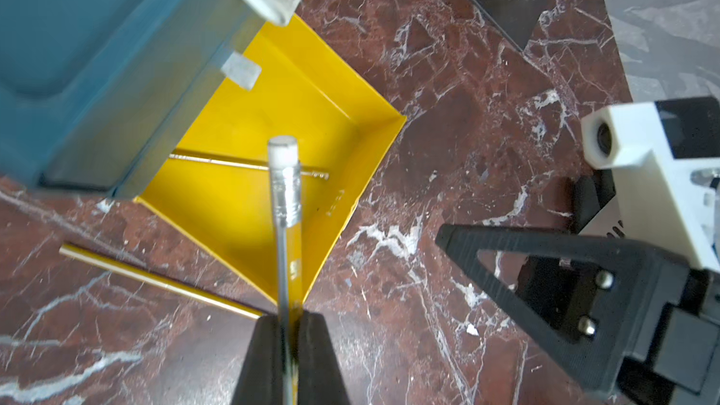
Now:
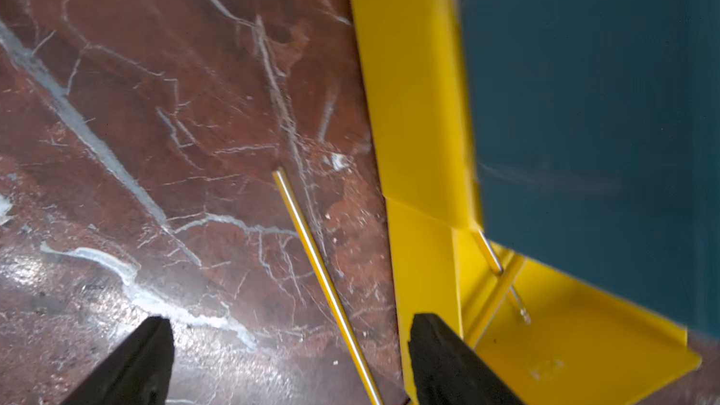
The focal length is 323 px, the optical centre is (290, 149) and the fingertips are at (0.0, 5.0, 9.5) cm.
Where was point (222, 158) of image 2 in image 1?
[20, 273]
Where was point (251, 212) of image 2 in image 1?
[69, 284]
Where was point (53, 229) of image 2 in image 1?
out of view
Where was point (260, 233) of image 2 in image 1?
[86, 290]
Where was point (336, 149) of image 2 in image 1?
[97, 200]
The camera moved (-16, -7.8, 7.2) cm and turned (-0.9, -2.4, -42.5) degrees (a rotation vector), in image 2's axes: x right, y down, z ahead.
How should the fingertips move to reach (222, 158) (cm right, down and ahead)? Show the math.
Match in image 1: (20, 273)
Lens distortion: small
With the camera's turn undone = (20, 273) rotated by (0.9, 2.4, 42.5) degrees = (31, 61)
Shift in x = 31 - 222 = -191 px
Pixels from centre = 31 - 290 = -259 px
Depth = (focal length × move right - pixels from centre × move ahead) / shift = (323 × (-16) - (-259) × 7.2) / (-191) = (-5168 - (-1864.8)) / (-191) = -3303.2 / (-191) = 17.3 cm
Right of the camera = (x - centre x) × depth / focal length = (222 - 290) × 17.3 / 323 = -3.6 cm
Down from the camera = (y - centre y) × depth / focal length = (158 - 149) × 17.3 / 323 = 0.5 cm
From the fingertips = (right, down, depth) - fingertips = (-3.6, 0.5, 17.3) - (0.0, 5.0, 9.5) = (-3.6, -4.5, 7.8) cm
Would closing now pinch that exact spot? no
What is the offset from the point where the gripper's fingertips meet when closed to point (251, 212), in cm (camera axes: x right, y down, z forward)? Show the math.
Match in image 1: (69, 284)
Lens distortion: small
With the camera's turn undone = (69, 284) rotated by (0.9, 2.4, 42.5) degrees = (58, 101)
Shift in x = 58 - 251 = -193 px
Pixels from centre = 58 - 290 = -232 px
Depth = (focal length × move right - pixels from centre × move ahead) / shift = (323 × (-16) - (-232) × 7.2) / (-193) = (-5168 - (-1670.4)) / (-193) = -3497.6 / (-193) = 18.1 cm
Right of the camera ≈ -2.2 cm
Down from the camera ≈ 3.3 cm
From the fingertips = (right, down, depth) - fingertips = (-2.2, 3.3, 18.1) - (0.0, 5.0, 9.5) = (-2.2, -1.7, 8.6) cm
Would closing now pinch that exact spot? no
